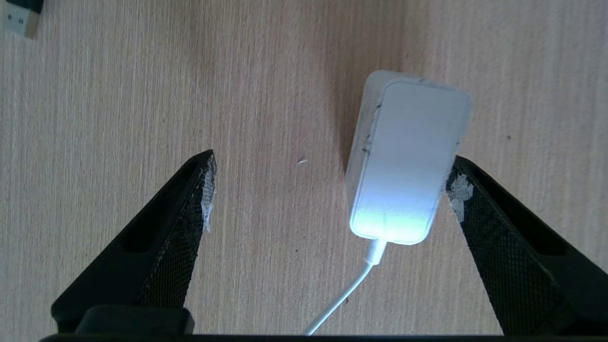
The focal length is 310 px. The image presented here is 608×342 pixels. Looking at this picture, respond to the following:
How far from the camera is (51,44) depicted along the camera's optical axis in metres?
0.148

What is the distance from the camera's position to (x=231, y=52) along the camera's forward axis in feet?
0.478

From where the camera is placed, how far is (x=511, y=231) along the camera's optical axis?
0.079m

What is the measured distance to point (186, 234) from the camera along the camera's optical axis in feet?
0.292

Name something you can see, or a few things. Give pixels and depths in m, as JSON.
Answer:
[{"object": "desk", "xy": [143, 95], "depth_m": 0.147}, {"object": "adapter", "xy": [406, 159], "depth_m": 0.097}]

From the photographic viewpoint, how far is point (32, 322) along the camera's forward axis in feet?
0.498

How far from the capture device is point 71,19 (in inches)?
5.80

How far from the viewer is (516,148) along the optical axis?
0.147m

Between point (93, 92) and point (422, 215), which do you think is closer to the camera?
point (422, 215)

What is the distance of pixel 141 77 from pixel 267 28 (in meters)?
0.064

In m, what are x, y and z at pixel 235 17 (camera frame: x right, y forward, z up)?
(-0.031, 0.145, 0.074)

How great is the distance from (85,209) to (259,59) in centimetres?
10.9

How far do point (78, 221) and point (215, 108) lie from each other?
0.281ft

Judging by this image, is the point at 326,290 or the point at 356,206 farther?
the point at 326,290

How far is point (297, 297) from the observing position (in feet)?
0.498

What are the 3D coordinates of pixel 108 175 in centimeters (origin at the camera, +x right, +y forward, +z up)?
(-9.2, 14.8, 0.0)

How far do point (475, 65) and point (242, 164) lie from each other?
120 millimetres
